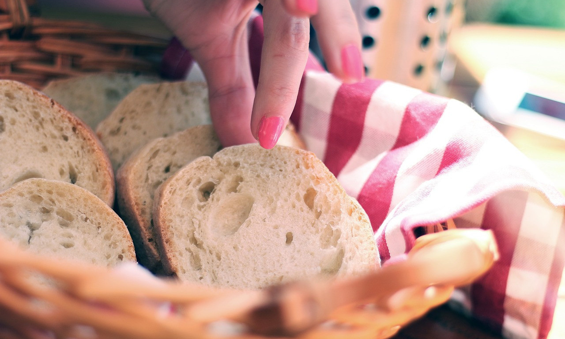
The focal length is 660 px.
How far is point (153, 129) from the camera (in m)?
0.34
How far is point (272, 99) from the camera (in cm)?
25.5
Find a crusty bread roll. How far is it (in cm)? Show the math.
Position in the image: (260, 221)
Edges: (153, 212), (371, 227)
Apparent size = √((371 - 153)² + (227 - 212)²) = 219 px
Actual size ≈ 9.0 cm
Distance = focal length × actual size / apparent size = 660 × 9.0 / 219 = 27.1 cm
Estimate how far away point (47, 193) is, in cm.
26.3
